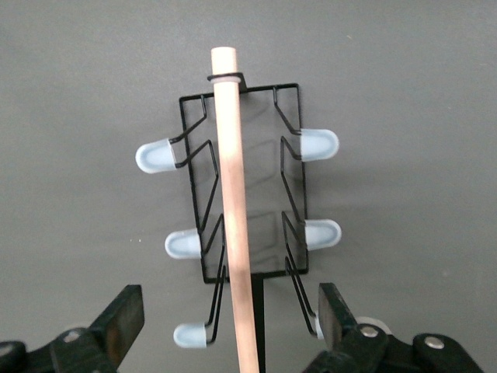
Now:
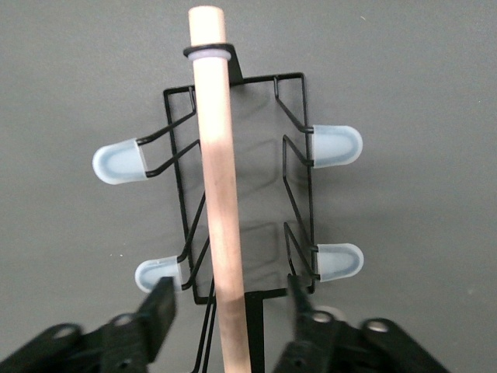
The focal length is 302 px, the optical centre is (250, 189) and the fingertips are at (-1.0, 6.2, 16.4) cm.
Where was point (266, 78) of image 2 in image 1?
[267, 87]
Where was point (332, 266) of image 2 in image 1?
[316, 238]
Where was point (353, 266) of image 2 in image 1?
[333, 238]
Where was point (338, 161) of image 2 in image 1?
[320, 156]
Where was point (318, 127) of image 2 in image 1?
[305, 131]
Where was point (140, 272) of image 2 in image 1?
[169, 241]
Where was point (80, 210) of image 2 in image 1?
[105, 200]
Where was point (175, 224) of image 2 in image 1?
[188, 214]
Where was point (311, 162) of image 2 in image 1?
[300, 157]
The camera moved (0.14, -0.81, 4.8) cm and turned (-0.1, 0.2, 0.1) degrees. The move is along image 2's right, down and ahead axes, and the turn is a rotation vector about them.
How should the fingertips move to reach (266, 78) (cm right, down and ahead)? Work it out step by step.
In image 1: (267, 87)
Lens distortion: small
Without the rotation = (267, 87) rotated by (0.1, -0.2, -0.1) degrees = (266, 86)
Parallax in y = 86 - 78 = 8 px, too small to triangulate
Depth: about 28.0 cm
Right of the camera = (x - centre x) * depth / focal length = (266 - 250) * 28.0 / 302 = 1.5 cm
Down from the camera = (y - centre y) * depth / focal length = (78 - 189) * 28.0 / 302 = -10.3 cm
From the fingertips = (right, down, depth) - fingertips = (1.5, -10.3, 28.0) - (-1.0, 6.2, 16.4) = (2.5, -16.5, 11.6) cm
Between the fingers? no
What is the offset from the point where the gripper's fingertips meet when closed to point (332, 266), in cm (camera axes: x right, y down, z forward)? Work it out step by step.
In image 1: (316, 238)
Lens distortion: small
Without the rotation = (316, 238) rotated by (0.1, -0.2, -0.1) degrees = (315, 237)
Parallax in y = 237 - 266 = -29 px
Pixels from centre = 237 - 189 = 48 px
Depth = (focal length * move down - pixels from centre * move ahead) / parallax = (302 * (-0.81) - 48 * 4.8) / (-29) = (-244.62 - 230.4) / (-29) = -475.02 / (-29) = 16.4 cm
Right of the camera = (x - centre x) * depth / focal length = (332 - 250) * 16.4 / 302 = 4.5 cm
Down from the camera = (y - centre y) * depth / focal length = (266 - 189) * 16.4 / 302 = 4.2 cm
From the fingertips = (right, down, depth) - fingertips = (4.5, 4.2, 16.4) - (-1.0, 6.2, 16.4) = (5.5, -2.0, 0.0) cm
Between the fingers? no
